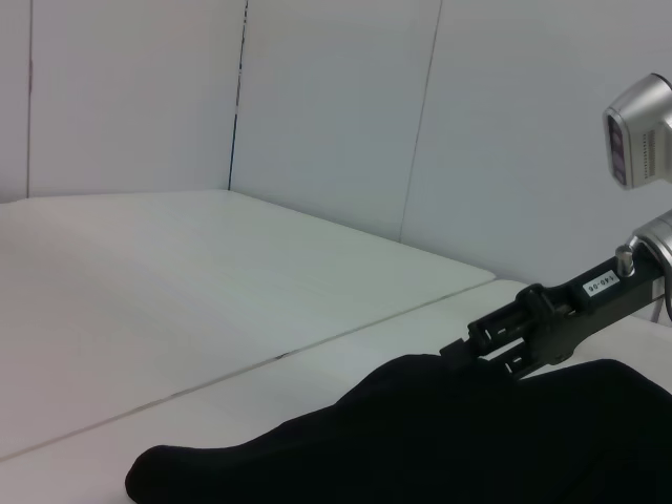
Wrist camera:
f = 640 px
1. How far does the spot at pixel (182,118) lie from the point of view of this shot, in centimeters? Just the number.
108.7
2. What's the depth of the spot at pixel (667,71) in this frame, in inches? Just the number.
30.2
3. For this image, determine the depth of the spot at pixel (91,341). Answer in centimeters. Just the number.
51.7
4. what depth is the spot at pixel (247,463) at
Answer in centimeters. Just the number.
34.4
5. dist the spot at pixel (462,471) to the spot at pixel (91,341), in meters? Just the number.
0.313
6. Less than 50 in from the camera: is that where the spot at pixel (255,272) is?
Yes.
